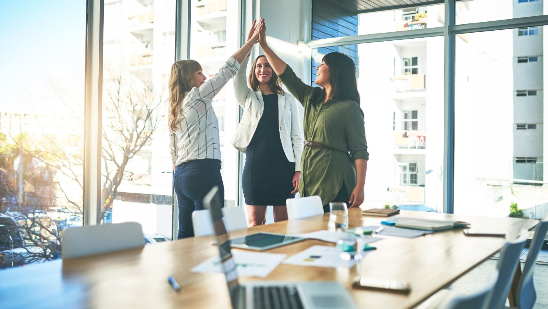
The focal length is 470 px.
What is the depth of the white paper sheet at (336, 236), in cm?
182.1
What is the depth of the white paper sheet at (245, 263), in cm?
138.3
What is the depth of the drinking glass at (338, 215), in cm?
179.6
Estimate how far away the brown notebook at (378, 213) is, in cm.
257.0
